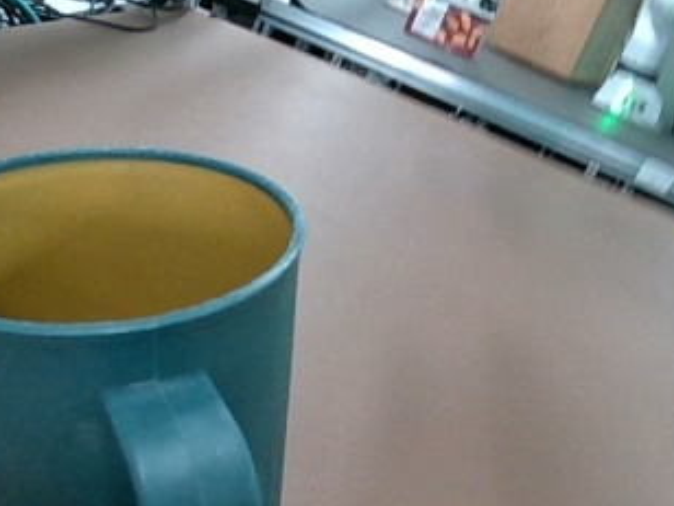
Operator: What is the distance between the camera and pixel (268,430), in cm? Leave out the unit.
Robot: 14.5
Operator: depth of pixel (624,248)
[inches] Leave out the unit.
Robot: 45.1
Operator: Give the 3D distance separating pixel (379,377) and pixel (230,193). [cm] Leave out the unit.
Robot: 37.7
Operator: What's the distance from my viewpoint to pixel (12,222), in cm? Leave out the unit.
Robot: 17.1
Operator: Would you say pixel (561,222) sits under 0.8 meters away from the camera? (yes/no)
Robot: no
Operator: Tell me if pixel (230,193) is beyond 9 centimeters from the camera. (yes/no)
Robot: yes
